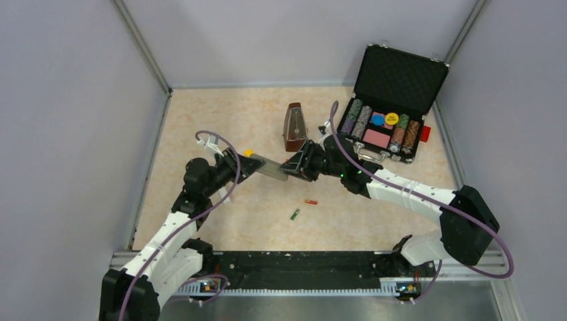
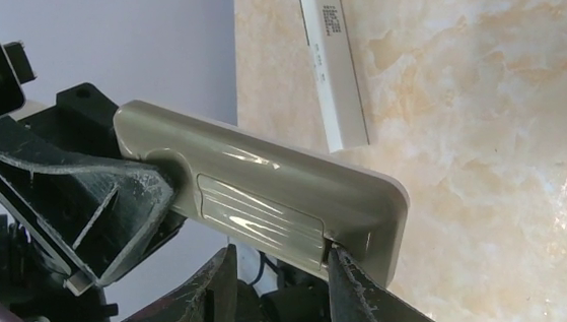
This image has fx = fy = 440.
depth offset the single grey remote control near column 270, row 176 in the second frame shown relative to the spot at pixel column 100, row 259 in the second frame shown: -5.9 cm
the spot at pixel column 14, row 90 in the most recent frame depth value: 26.1 cm
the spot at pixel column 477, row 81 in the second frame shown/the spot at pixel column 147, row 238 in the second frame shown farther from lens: The spot at pixel column 477, row 81 in the second frame shown
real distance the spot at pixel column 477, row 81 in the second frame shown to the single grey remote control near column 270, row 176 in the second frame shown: 19.1 cm
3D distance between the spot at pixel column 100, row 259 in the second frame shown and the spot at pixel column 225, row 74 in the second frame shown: 51.0 cm
